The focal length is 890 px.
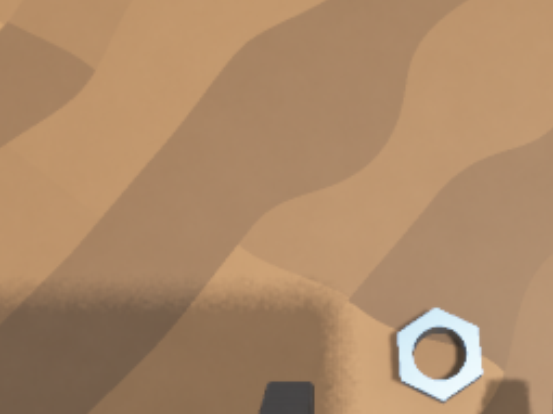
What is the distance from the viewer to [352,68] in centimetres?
20.3

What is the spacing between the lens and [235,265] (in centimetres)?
19.4

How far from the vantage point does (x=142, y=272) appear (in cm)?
19.7

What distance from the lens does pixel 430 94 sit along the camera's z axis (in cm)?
19.8

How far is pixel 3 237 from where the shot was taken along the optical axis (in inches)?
8.05

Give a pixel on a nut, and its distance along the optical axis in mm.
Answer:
(449, 328), 173 mm
